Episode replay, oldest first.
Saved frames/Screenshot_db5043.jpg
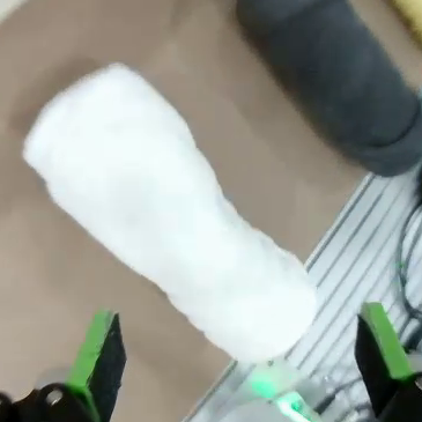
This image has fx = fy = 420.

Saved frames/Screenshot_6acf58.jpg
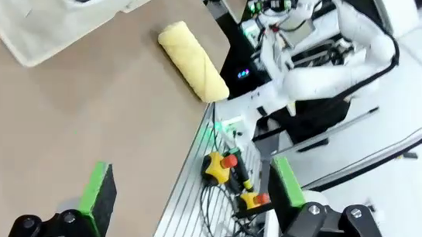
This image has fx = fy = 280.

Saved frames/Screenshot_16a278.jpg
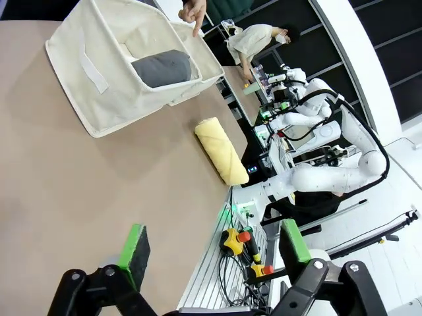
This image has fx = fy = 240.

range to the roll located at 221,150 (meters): 0.700
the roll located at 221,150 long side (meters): 0.221
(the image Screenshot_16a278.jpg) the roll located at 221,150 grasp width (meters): 0.081
